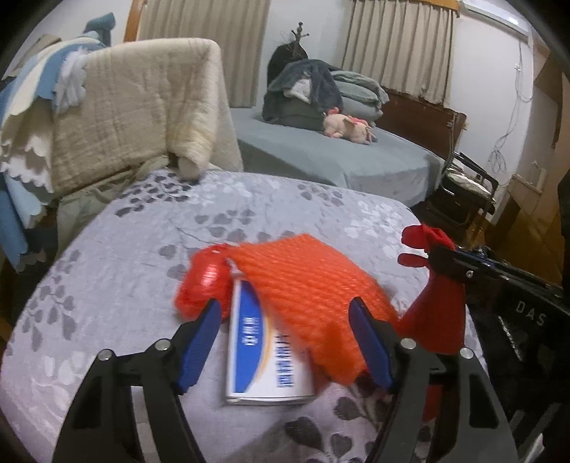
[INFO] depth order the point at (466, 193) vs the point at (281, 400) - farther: point at (466, 193)
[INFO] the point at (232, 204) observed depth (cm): 33
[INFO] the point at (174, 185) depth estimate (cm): 35
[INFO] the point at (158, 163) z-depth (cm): 40
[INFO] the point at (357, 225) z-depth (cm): 33
